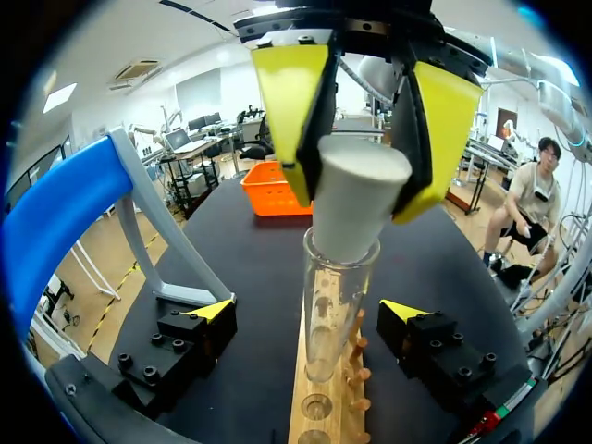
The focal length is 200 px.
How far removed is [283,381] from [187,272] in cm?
25.9

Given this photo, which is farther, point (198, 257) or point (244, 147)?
point (244, 147)

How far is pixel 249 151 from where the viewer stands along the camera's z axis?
6.764 ft

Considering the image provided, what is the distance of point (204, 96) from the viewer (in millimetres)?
4114

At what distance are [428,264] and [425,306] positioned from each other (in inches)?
3.70

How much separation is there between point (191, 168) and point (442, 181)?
317.7 centimetres

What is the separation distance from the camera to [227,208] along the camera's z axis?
489 millimetres

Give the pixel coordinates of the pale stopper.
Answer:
(356,199)

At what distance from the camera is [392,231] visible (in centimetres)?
38.0

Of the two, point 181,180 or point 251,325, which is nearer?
point 251,325

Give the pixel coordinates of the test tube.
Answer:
[331,305]

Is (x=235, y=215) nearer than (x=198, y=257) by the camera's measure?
No

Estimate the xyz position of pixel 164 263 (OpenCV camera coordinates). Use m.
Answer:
(-0.299, 0.068, 0.334)

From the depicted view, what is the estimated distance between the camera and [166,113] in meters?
1.92

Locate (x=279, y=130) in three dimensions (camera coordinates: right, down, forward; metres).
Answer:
(-0.010, -0.038, 0.068)

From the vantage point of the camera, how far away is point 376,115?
399.5 centimetres

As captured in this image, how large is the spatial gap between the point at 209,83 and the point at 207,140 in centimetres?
403.9

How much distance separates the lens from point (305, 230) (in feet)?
1.30

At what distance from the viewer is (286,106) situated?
67mm
